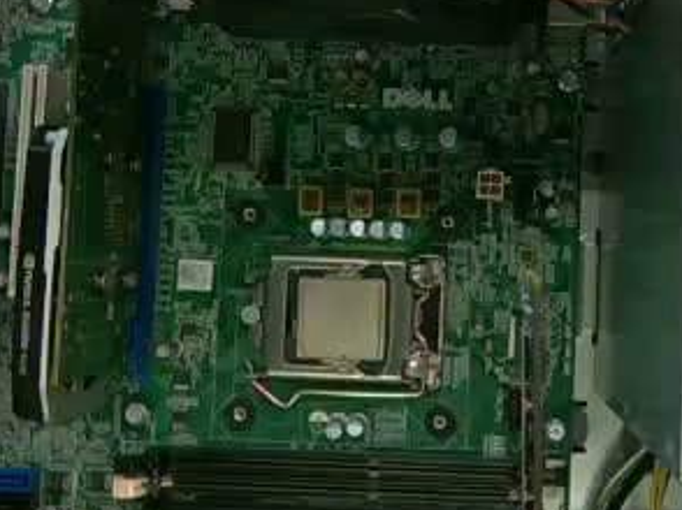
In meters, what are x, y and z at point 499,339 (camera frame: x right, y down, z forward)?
(0.060, 0.032, 0.342)

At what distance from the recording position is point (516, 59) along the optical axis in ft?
1.121

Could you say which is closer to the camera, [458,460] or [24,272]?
[24,272]

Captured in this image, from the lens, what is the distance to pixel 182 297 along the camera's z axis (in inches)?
14.11

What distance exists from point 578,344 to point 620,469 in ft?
0.158

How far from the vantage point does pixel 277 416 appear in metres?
0.353

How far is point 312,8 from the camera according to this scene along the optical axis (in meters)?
0.273

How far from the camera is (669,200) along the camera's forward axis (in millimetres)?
220

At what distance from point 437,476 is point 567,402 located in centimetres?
5.5

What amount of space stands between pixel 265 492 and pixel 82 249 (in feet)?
0.375

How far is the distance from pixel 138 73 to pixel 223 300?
8.8 cm

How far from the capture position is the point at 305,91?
0.352m

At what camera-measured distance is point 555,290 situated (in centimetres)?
34.0

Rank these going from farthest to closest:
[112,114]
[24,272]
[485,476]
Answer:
[485,476]
[112,114]
[24,272]

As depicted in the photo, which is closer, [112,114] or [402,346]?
[112,114]

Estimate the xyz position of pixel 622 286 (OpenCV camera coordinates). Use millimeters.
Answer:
(90, 10, 285)

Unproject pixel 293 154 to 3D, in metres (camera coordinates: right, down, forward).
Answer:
(-0.017, -0.038, 0.352)

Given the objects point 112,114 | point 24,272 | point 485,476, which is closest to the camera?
point 24,272

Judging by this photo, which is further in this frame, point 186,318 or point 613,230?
point 186,318

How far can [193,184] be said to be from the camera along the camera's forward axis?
1.175ft

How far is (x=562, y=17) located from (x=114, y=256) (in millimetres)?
174

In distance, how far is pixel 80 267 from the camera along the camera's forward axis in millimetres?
299

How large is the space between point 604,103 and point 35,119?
20.9cm
